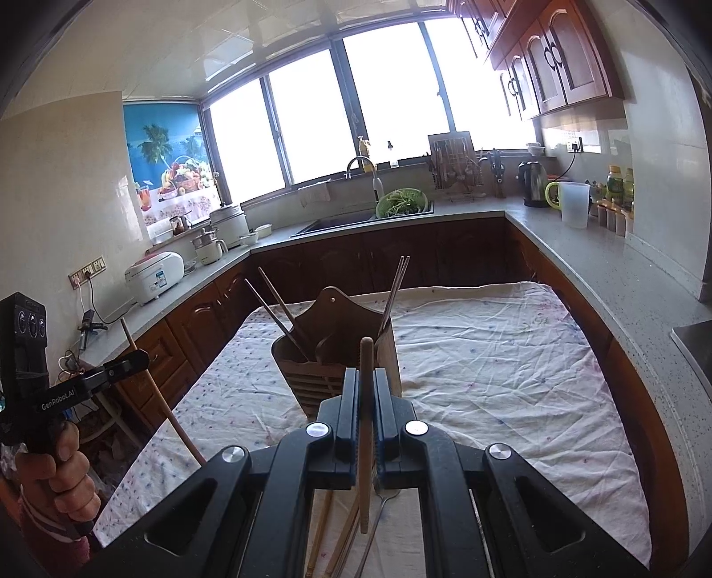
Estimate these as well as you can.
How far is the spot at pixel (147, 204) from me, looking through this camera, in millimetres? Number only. 1395
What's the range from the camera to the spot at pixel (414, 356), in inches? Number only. 18.7
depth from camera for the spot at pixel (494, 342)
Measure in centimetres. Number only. 44.6
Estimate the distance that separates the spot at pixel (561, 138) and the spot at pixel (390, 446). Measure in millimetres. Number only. 1918
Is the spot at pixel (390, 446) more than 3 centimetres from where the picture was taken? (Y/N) Y.
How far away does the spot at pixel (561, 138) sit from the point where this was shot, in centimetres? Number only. 110.6
